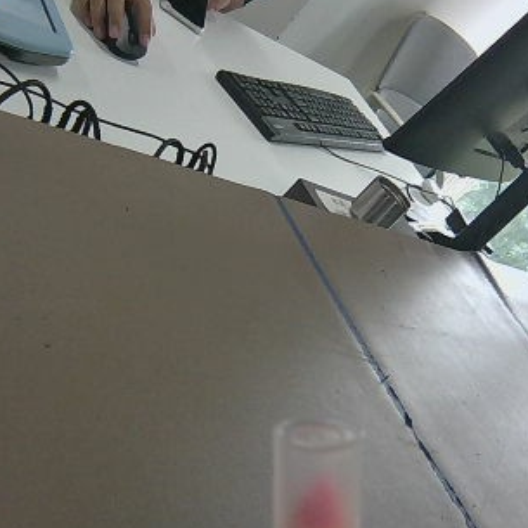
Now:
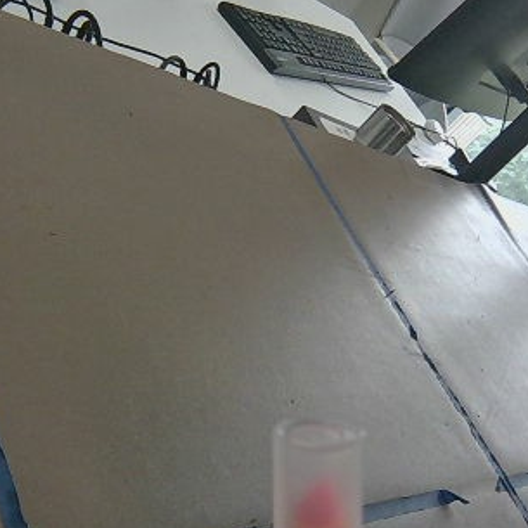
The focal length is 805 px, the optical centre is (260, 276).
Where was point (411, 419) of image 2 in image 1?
[406, 516]
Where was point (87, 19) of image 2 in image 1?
[85, 109]
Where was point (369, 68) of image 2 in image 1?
[366, 129]
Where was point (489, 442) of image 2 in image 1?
out of view
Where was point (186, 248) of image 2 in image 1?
[180, 349]
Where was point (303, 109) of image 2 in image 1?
[299, 183]
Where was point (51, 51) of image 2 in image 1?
[49, 149]
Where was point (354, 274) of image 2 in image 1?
[349, 361]
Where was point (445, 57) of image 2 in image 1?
[440, 128]
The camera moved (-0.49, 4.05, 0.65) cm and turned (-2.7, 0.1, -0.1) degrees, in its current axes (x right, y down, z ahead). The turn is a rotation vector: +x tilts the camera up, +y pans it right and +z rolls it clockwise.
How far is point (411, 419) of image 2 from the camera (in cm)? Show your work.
Match in image 1: (406, 516)
Lens distortion: small
Corrected for the turn = (406, 516) rotated by (2.7, -0.1, 0.1) degrees = (402, 475)
Shift in y = 475 - 419 = 56 px
Pixels from centre = 475 - 276 = 199 px
Depth = (focal length × move down - pixels from centre × move ahead) / shift = (805 × 4.05 - 199 × 0.65) / 56 = (3260.25 - 129.35) / 56 = 3130.9 / 56 = 55.9 cm
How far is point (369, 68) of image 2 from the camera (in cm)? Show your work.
Match in image 1: (366, 129)
Lens distortion: small
Corrected for the turn = (366, 129) rotated by (2.7, -0.1, 0.1) degrees = (366, 90)
Shift in y = 90 - 68 = 22 px
Pixels from centre = 90 - 276 = -186 px
Depth = (focal length × move down - pixels from centre × move ahead) / shift = (805 × 4.05 - (-186) × 0.65) / 22 = (3260.25 - (-120.9)) / 22 = 3381.15 / 22 = 153.7 cm
